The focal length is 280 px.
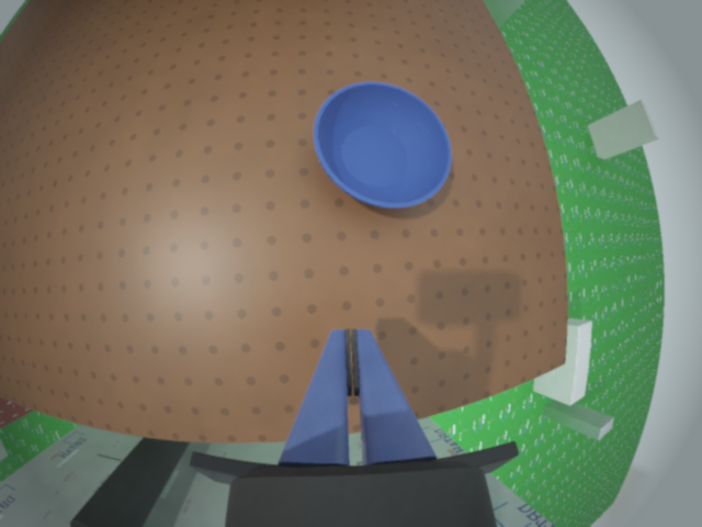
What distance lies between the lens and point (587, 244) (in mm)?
1536

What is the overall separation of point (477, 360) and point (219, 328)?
0.225m

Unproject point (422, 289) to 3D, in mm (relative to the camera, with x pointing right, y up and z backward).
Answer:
(59, -21, -223)

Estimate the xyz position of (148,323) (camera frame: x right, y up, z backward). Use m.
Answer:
(-0.161, -0.048, -0.177)

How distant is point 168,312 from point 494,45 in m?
0.495

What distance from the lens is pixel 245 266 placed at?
196mm

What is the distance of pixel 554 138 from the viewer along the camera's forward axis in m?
1.531

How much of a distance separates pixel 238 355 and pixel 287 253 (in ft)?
0.285

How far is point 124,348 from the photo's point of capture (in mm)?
170

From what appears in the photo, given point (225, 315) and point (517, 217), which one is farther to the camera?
point (517, 217)

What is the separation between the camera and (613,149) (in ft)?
4.848

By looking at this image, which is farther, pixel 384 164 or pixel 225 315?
pixel 384 164

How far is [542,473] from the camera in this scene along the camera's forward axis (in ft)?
4.561

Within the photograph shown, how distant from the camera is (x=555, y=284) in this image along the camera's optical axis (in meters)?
0.258

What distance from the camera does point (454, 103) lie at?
243mm

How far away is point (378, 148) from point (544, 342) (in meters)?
0.269

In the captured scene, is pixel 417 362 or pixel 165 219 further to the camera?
pixel 417 362
